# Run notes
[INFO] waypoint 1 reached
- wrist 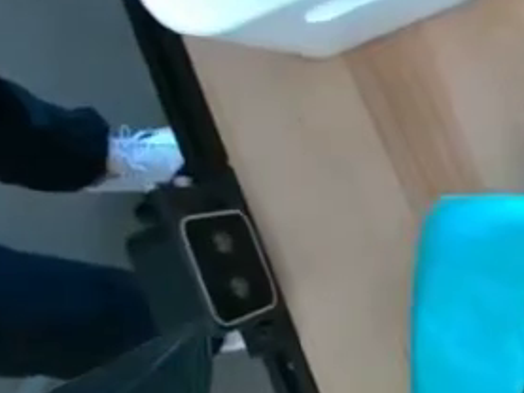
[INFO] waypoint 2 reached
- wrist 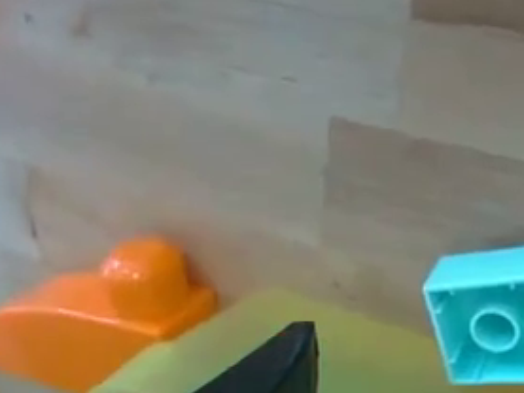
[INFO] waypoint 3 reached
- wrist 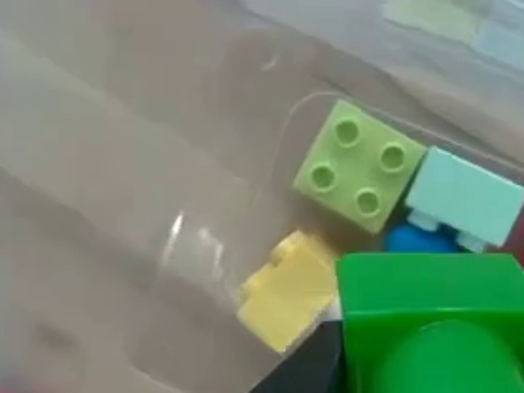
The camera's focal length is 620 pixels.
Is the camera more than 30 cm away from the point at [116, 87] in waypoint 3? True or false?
False.

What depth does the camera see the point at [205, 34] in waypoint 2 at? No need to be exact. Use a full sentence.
The depth of the point at [205, 34] in waypoint 2 is 19 cm.

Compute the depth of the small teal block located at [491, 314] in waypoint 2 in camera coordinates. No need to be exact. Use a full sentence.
The camera sees the small teal block located at [491, 314] in waypoint 2 at a depth of 15 cm.

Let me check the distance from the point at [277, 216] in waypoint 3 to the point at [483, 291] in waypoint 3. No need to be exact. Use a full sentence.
distance from the point at [277, 216] in waypoint 3 to the point at [483, 291] in waypoint 3 is roughly 14 cm

